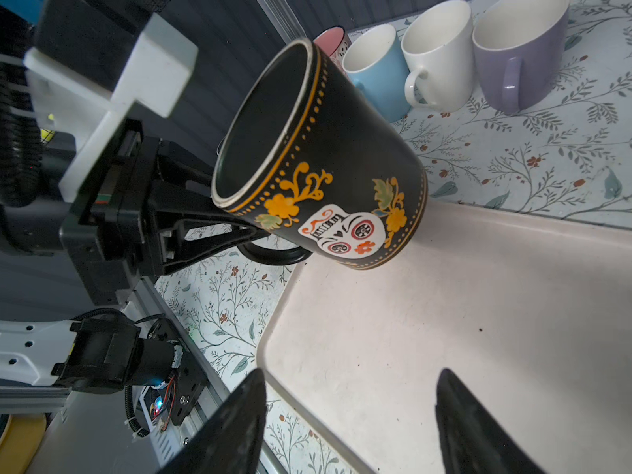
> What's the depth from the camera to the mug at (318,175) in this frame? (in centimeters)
approx. 13.6 cm
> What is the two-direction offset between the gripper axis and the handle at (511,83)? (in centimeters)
16.6 cm to the right and 9.2 cm up
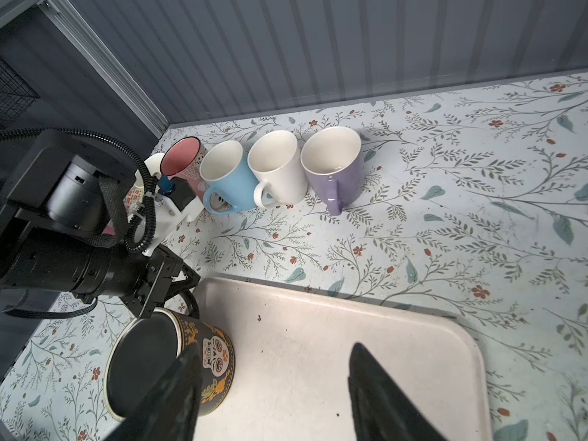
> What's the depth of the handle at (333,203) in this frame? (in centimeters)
approx. 33.8 cm
